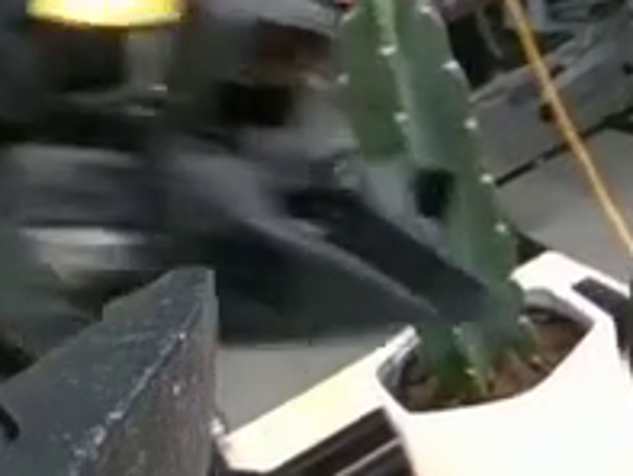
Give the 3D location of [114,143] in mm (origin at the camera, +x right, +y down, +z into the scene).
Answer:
(-71, -34, 366)

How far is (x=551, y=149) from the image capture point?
3649 mm

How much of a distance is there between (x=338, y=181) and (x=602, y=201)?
2986mm

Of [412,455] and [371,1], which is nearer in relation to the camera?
[371,1]

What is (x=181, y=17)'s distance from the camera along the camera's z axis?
342mm

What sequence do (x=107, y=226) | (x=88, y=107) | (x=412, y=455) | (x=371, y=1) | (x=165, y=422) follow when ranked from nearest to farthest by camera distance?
(x=165, y=422) → (x=107, y=226) → (x=88, y=107) → (x=371, y=1) → (x=412, y=455)

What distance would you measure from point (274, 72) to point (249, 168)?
0.114 ft

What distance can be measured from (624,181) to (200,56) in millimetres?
3093

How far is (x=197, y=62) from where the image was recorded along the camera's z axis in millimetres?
346

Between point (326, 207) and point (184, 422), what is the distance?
26.2 centimetres

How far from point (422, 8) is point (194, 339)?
43.4cm

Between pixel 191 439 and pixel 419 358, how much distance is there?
21.10 inches

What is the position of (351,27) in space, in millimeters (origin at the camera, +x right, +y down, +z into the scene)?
(18, -105, 513)

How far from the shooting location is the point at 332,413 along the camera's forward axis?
2.865 ft

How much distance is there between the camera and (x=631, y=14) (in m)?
3.71

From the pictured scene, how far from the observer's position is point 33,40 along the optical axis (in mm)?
359

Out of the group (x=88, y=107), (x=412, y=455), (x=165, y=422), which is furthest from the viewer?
(x=412, y=455)

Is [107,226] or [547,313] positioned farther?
[547,313]

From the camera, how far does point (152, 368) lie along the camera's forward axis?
80 mm

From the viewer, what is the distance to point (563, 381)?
548 mm

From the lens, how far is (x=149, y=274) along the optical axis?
0.30 meters

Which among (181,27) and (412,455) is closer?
(181,27)

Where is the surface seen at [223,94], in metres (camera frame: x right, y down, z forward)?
(-0.032, -0.049, 0.356)
